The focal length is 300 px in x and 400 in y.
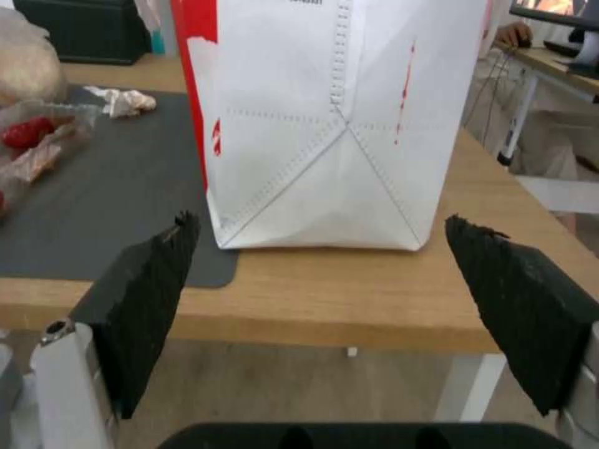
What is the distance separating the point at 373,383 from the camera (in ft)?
3.441

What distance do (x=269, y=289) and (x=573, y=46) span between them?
1504mm

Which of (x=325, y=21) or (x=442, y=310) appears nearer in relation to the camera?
(x=325, y=21)

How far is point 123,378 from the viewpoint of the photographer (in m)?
0.077

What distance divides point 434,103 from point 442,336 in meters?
0.144

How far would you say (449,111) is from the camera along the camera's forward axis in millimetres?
246

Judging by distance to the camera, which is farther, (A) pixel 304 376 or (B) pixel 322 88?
(A) pixel 304 376

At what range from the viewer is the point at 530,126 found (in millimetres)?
1324

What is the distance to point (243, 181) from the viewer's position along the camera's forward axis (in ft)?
0.843

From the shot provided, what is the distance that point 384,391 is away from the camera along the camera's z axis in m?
1.032

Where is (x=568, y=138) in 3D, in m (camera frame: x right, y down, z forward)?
(1.185, -0.286, 1.337)

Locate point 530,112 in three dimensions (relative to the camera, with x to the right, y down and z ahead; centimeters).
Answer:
(96.8, -35.4, 127.6)

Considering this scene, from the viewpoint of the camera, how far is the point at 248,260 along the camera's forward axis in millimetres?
284

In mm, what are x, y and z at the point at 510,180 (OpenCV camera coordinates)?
(295, -46, 426)

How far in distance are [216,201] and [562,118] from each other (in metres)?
1.601

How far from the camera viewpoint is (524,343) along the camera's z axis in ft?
0.288

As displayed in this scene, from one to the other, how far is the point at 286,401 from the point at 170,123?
0.751 meters

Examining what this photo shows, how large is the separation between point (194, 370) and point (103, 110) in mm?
732

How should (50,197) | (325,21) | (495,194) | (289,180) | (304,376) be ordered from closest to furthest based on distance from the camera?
1. (325,21)
2. (289,180)
3. (50,197)
4. (495,194)
5. (304,376)

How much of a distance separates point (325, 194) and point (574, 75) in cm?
117.3

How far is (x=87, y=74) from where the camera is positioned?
2.019 feet

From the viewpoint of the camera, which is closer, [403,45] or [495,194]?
[403,45]

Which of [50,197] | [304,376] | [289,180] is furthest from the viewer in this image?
[304,376]
